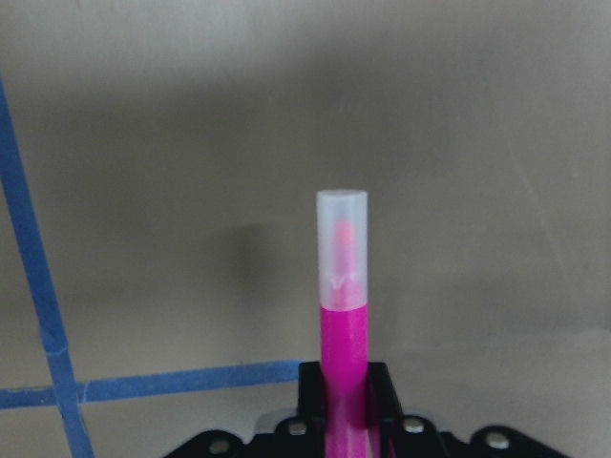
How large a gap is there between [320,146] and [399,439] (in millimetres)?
106

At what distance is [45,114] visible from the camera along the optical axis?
6.71 inches

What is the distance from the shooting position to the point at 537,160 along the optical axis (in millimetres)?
170

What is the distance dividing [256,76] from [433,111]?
2.69 inches

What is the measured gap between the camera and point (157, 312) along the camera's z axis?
184 millimetres

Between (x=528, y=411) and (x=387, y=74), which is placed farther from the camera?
(x=528, y=411)

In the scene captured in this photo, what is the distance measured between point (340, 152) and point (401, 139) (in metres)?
0.02

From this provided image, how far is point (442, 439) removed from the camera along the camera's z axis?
110 mm

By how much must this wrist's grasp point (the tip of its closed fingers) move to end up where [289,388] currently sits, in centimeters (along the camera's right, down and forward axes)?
(-2.0, 1.0, 2.9)

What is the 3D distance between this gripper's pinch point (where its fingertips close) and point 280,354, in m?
0.04

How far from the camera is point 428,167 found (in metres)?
0.17

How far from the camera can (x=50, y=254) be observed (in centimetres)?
18.1

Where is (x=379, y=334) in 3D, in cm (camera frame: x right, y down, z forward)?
(3.0, 4.3, 18.4)

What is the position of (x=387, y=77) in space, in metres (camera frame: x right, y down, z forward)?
(0.030, -0.057, 0.166)

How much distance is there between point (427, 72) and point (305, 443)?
0.13 metres

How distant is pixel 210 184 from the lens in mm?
174

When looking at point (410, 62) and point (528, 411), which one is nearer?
point (410, 62)

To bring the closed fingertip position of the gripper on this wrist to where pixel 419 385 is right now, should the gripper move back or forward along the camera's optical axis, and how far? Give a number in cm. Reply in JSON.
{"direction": "forward", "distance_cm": 2.8}

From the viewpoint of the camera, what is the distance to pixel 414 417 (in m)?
0.12

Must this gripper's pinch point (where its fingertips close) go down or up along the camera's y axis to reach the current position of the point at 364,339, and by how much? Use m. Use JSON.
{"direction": "up", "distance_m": 0.022}

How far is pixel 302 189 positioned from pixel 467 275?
0.246ft

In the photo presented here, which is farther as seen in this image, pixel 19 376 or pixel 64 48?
pixel 19 376

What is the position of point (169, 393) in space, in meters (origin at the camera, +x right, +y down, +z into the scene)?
(-0.060, 0.070, 0.191)

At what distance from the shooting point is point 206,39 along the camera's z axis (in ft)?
0.54
